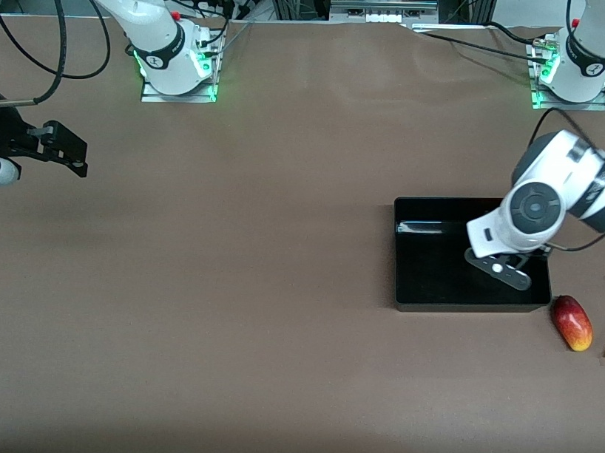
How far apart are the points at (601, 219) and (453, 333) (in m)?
0.47
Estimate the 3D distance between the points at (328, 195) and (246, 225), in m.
0.21
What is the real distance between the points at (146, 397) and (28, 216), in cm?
54.2
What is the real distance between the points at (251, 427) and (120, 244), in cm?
52.6
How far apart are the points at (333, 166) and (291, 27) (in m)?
0.45
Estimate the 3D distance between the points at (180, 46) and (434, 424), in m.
1.07
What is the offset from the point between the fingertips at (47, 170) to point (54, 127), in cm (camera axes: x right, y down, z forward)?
6.9, -3.4, -9.0
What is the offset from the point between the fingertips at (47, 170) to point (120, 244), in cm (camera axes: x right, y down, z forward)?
-13.3, 8.4, 45.3
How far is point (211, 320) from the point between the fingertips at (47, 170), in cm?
48.3
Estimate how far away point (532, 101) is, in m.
1.26
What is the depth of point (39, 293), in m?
1.09
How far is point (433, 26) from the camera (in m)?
1.34
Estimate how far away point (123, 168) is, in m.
1.20
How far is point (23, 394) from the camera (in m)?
1.02
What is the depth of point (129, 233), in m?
1.14
